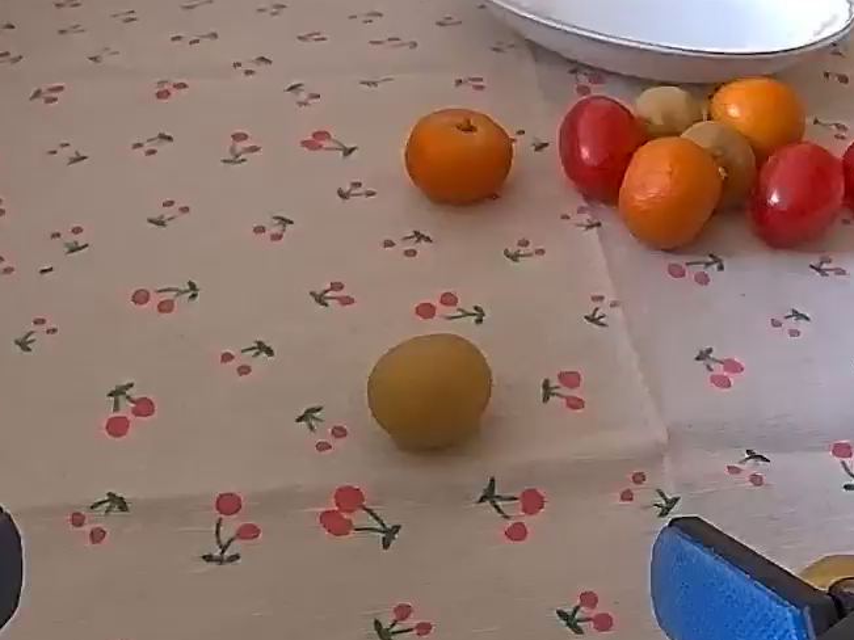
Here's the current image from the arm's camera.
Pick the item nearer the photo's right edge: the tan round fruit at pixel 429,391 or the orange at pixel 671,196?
the orange

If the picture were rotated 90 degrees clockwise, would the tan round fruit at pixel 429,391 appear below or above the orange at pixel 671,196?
above

